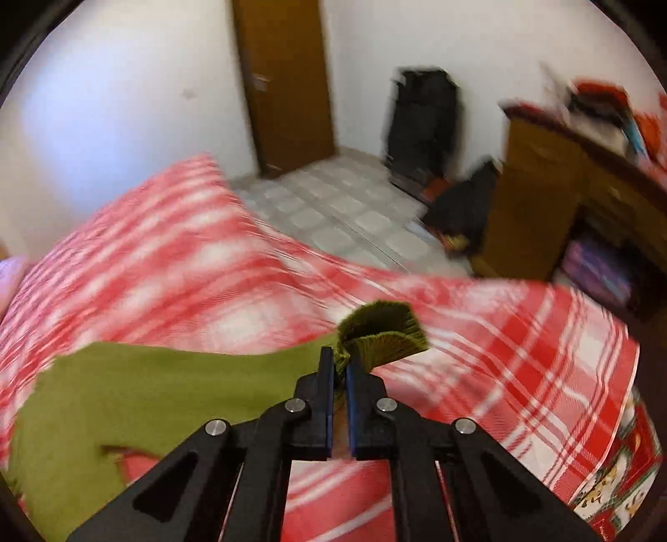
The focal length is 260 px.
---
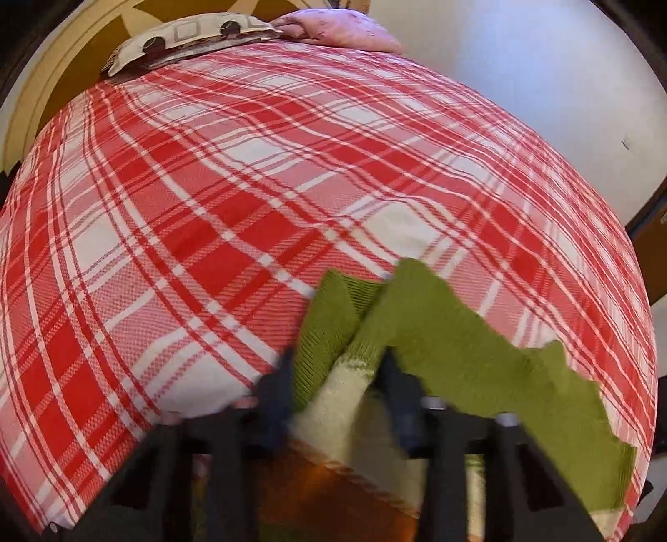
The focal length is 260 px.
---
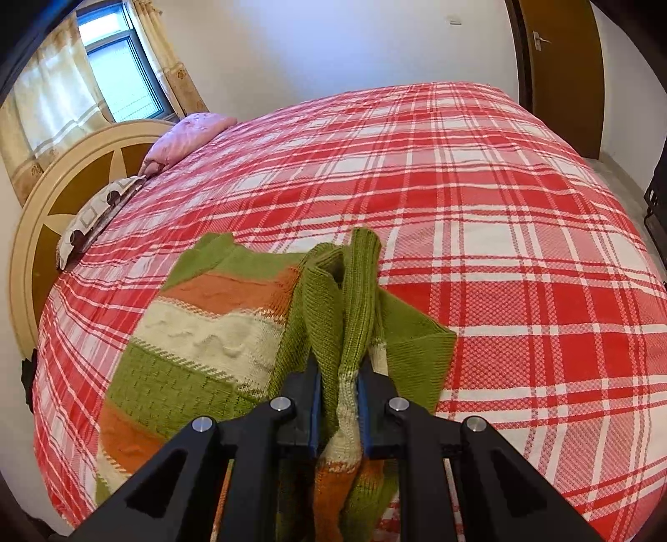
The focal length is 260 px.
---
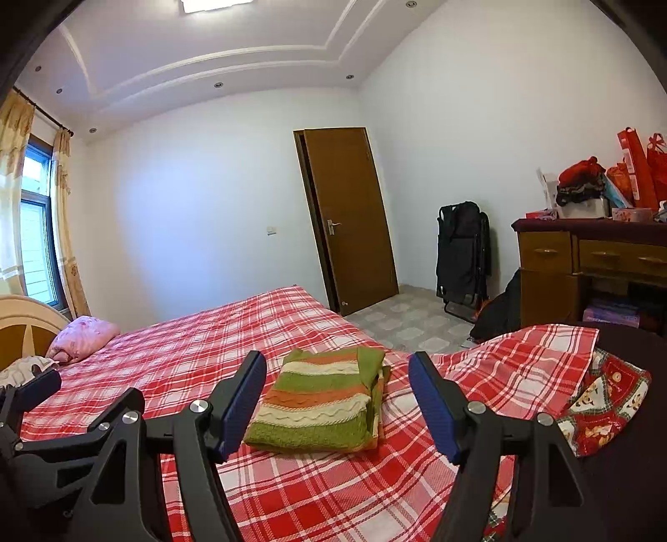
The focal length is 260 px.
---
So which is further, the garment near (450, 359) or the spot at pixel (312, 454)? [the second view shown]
garment near (450, 359)

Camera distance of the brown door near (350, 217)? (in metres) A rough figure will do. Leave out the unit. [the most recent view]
2.7

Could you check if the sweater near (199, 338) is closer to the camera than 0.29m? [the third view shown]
yes

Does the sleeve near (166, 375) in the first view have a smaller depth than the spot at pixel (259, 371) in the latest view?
no

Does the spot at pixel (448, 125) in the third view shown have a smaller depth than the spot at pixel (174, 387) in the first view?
no

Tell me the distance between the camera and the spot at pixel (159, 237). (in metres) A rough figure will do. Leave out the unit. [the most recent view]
2.1

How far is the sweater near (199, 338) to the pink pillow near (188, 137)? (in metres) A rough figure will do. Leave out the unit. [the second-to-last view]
1.4

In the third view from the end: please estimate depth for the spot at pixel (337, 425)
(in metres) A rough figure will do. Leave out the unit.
0.1

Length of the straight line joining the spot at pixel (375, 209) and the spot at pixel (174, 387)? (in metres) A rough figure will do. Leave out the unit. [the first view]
1.6

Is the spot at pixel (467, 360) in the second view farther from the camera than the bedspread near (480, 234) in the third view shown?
no

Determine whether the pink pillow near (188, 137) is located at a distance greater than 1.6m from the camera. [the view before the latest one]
no

